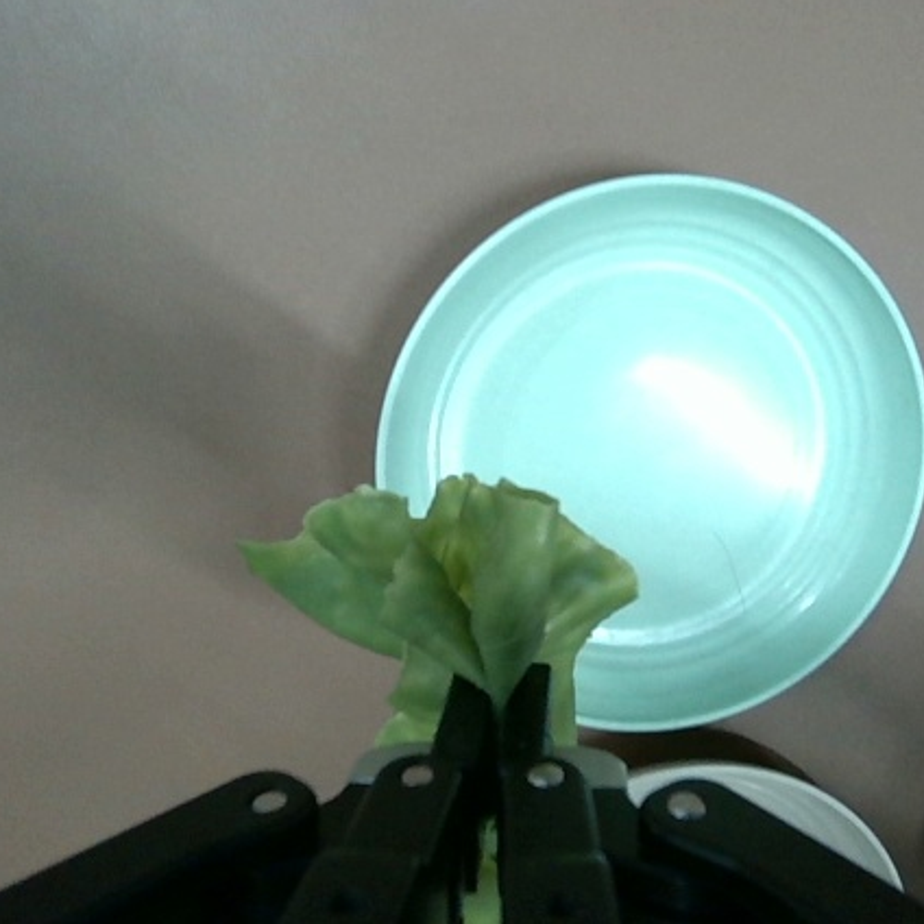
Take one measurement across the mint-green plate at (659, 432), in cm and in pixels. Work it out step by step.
Real size ≈ 19.4 cm
Edge pixels: (500, 229), (849, 639)
Size in pixels = √((849 - 500)² + (639 - 229)²) = 538 px
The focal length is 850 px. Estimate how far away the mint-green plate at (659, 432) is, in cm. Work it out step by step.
Distance from the camera = focal length × real size / size in pixels = 850 × 19.4 / 538 = 30.7 cm
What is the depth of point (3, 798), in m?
0.306
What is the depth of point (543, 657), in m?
0.156
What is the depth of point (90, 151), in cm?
27.2
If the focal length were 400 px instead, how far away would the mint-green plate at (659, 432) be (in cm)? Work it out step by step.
Distance from the camera = focal length × real size / size in pixels = 400 × 19.4 / 538 = 14.4 cm
